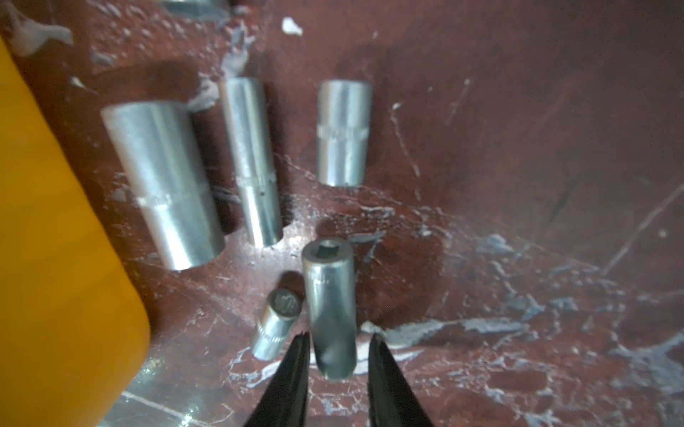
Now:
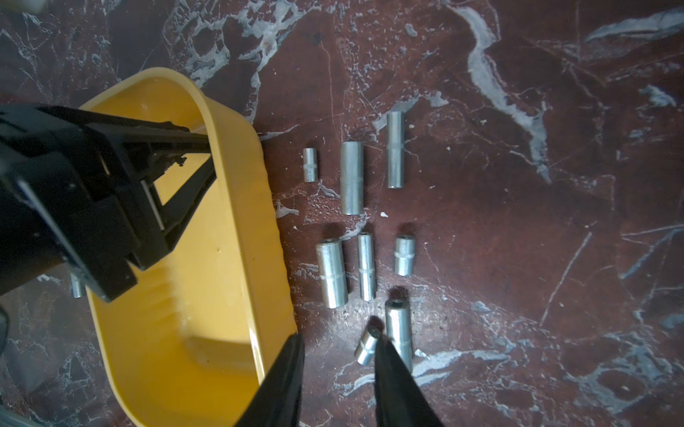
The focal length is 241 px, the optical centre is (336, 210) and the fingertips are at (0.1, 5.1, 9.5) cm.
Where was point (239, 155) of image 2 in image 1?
out of view
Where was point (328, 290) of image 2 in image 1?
[165, 231]
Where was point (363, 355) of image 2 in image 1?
[263, 345]
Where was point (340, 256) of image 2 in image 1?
[187, 148]
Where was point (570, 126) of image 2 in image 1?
out of view
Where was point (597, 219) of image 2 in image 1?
out of view
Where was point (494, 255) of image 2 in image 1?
[553, 130]
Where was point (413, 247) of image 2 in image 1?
[363, 110]
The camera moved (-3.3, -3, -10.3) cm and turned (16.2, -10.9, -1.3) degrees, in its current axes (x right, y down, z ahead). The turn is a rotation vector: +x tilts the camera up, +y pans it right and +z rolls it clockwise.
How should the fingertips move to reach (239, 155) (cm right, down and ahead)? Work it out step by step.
Same point in image 1: out of view, so can't triangulate
Depth by eye ≈ 16.0 cm
Right of the camera ≈ -6.5 cm
Down from the camera ≈ -3.4 cm
From the fingertips = (right, down, depth) - fingertips = (-6.5, -3.4, 16.0) - (0.1, 5.1, 9.5) = (-6.6, -8.5, 6.5) cm
Is that point where the fingertips would close? no
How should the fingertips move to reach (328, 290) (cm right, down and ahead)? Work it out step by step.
Same point in image 1: (165, 231)
Lens distortion: small
Without the rotation = (165, 231) rotated by (-16.2, 10.9, 1.3) degrees = (218, 294)
Parallax in x = 218 - 328 = -110 px
Pixels from centre = 218 - 336 = -118 px
Depth = (focal length * move right - pixels from centre * move ahead) / parallax = (241 * (-3.3) - (-118) * (-10.3)) / (-110) = (-795.3 - 1215.4) / (-110) = -2010.7 / (-110) = 18.3 cm
Right of the camera ≈ -0.6 cm
Down from the camera ≈ 5.8 cm
From the fingertips = (right, down, depth) - fingertips = (-0.6, 5.8, 18.3) - (0.1, 5.1, 9.5) = (-0.7, 0.7, 8.8) cm
Is that point where the fingertips would close? no
